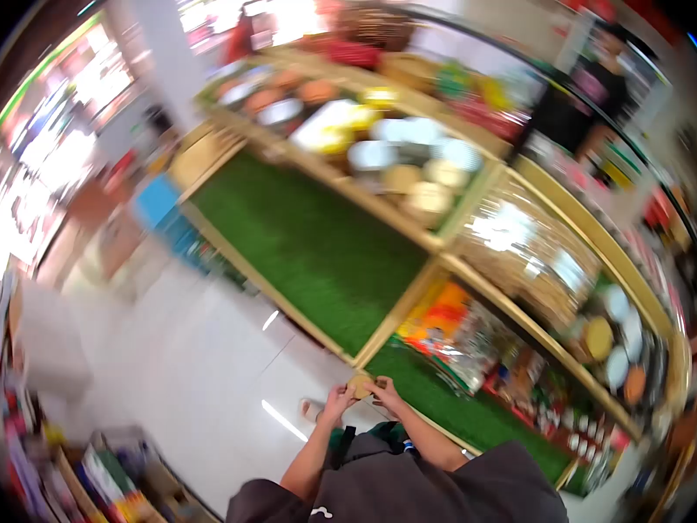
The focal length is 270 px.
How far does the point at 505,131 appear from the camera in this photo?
61.0cm

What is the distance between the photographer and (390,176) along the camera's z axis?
543 millimetres

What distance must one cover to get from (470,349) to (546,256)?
0.438 metres

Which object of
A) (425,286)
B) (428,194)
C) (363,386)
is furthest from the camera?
(425,286)

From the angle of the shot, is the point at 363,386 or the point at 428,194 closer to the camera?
the point at 428,194

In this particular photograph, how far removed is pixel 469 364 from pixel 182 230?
58.81 inches

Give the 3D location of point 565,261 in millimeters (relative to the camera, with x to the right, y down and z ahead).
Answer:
(498, -8, 467)

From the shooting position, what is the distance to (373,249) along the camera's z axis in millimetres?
1023

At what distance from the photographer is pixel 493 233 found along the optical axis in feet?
1.721

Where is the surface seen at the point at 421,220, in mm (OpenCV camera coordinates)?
(159, -91, 568)

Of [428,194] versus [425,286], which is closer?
[428,194]

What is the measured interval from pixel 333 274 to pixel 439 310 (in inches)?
15.99

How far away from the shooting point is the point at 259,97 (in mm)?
666

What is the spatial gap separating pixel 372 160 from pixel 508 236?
33.7cm

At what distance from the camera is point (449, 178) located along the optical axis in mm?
509

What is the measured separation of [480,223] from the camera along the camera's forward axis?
0.539 m

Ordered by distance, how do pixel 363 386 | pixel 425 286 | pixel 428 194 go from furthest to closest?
1. pixel 425 286
2. pixel 363 386
3. pixel 428 194

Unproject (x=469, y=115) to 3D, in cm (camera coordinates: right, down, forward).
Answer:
(34.2, -42.3, 63.2)

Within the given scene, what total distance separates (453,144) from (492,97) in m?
0.188

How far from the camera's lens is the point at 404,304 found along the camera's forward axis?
35.91 inches

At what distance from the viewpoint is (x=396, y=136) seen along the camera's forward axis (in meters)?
0.545

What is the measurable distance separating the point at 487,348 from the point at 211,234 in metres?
1.279

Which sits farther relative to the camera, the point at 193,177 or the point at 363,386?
the point at 193,177
